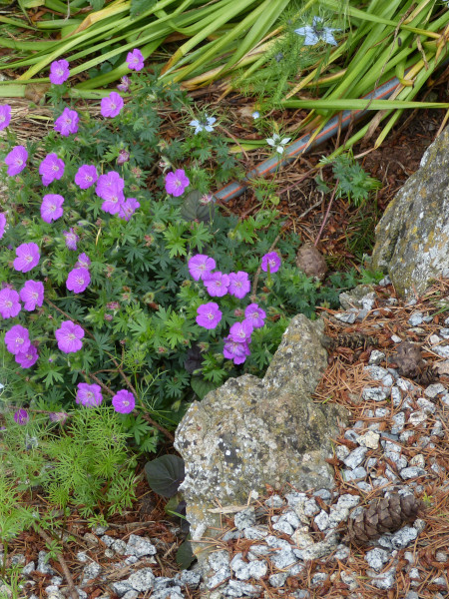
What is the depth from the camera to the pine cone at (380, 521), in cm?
260.0
